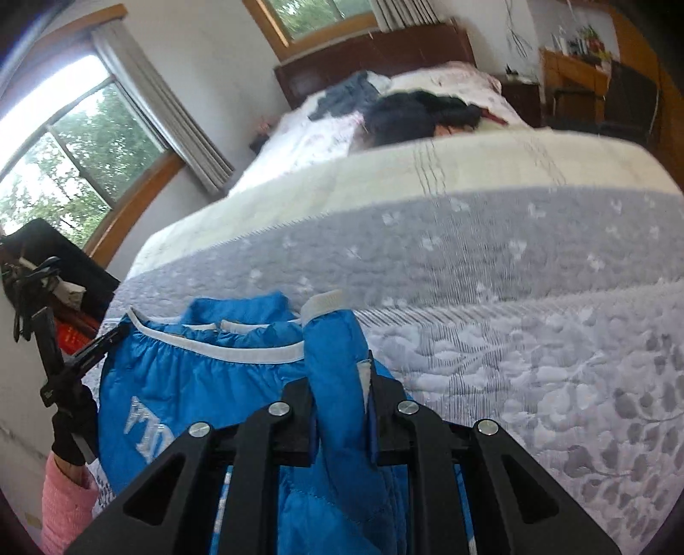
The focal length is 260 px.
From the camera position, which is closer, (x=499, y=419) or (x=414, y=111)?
(x=499, y=419)

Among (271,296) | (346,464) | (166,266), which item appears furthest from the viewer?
(166,266)

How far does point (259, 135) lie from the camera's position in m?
2.203

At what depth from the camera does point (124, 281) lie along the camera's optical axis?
24.48 inches

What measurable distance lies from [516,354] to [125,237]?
1.845 m

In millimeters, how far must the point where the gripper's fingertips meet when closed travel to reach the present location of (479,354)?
107

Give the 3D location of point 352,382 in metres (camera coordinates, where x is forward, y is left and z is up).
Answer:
(0.091, -0.004, -0.034)

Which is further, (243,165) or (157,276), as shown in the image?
(243,165)

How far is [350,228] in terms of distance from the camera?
11.80 inches

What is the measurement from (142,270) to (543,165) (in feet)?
2.977

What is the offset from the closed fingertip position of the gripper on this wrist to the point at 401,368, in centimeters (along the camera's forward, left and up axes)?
(6.0, -4.4, -2.3)

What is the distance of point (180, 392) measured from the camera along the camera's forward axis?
0.223 metres

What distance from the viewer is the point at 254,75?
5.879ft

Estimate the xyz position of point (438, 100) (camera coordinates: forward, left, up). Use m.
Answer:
(0.482, -0.236, 0.463)

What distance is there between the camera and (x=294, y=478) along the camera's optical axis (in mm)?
149

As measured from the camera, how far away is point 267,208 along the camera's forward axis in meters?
0.428

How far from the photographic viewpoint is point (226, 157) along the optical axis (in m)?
1.899

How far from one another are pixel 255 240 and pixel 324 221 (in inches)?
4.67

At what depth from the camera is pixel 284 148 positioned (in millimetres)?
1510

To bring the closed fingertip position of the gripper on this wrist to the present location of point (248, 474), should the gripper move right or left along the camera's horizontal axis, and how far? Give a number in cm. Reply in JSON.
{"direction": "left", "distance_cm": 2.3}

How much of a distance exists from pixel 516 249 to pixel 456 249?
0.194 ft

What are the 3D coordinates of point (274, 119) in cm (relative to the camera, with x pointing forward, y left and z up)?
(221.1, 69.1, 175.4)

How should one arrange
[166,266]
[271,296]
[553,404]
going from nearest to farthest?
[553,404]
[271,296]
[166,266]

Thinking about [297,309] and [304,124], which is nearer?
[297,309]

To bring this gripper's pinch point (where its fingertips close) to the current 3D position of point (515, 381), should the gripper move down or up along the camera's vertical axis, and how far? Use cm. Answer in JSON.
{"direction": "down", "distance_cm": 2.8}

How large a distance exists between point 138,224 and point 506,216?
1857 millimetres
